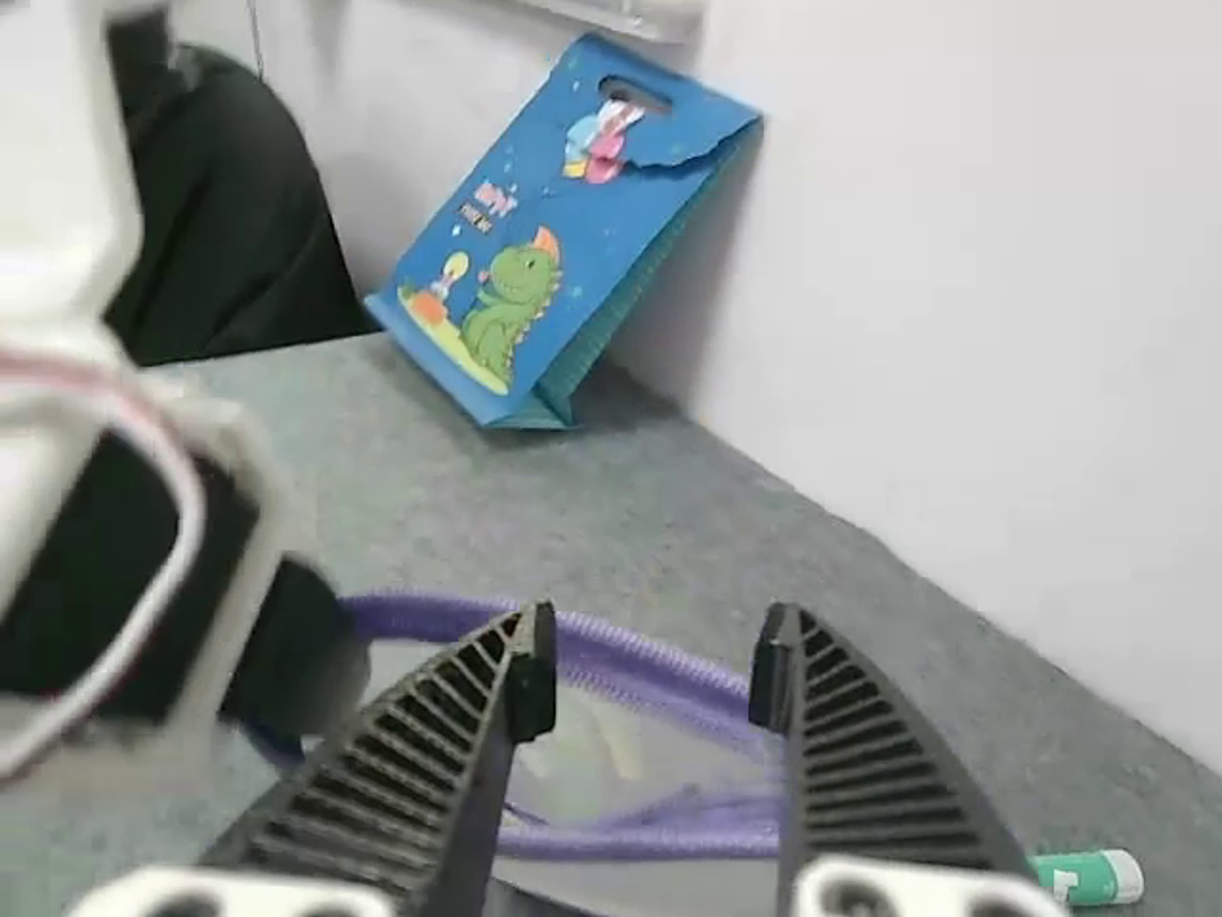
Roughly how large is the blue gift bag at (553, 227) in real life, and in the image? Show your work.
Actual span ≈ 25.9 cm
Edges: (449, 391), (658, 65)
Apparent span = √((658 − 449)² + (391 − 65)²) = 387 px
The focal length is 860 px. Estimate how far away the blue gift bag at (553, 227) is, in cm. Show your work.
Depth = focal length × actual span / apparent span = 860 × 25.9 / 387 = 57.6 cm
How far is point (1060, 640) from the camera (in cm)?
48.7
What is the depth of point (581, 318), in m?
0.556
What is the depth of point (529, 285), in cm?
58.4
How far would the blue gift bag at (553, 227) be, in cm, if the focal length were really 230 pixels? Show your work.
Depth = focal length × actual span / apparent span = 230 × 25.9 / 387 = 15.4 cm
